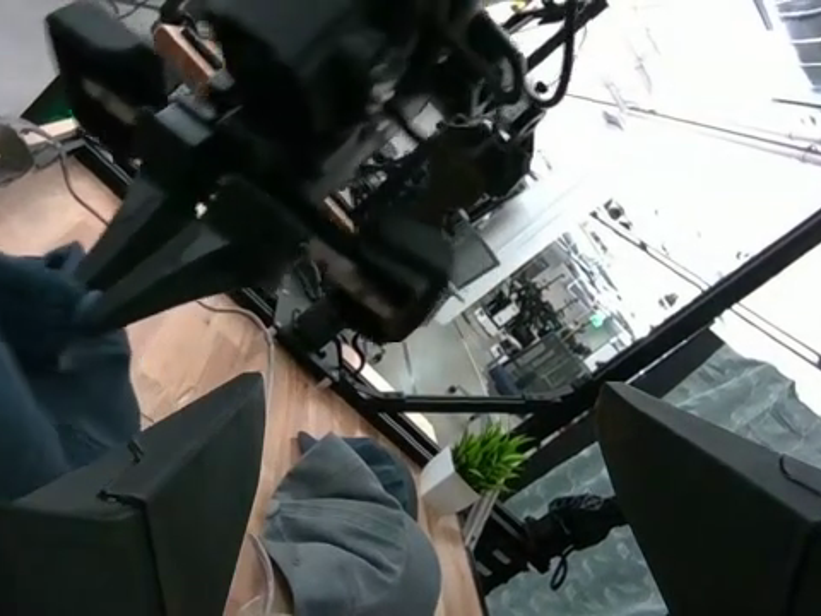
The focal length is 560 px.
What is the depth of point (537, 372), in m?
5.033
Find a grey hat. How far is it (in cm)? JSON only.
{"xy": [349, 546], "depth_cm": 48.0}
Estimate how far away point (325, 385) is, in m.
0.792
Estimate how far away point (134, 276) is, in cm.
20.2
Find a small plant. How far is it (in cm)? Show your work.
Location: (490, 459)
Edge pixels: (464, 480), (509, 435)
Span in the image = √((509 − 464)² + (480 − 435)²) = 64 px
Real span ≈ 9.5 cm
Distance = focal length × real span ÷ span in the image = 560 × 9.5 ÷ 64 = 83.1 cm
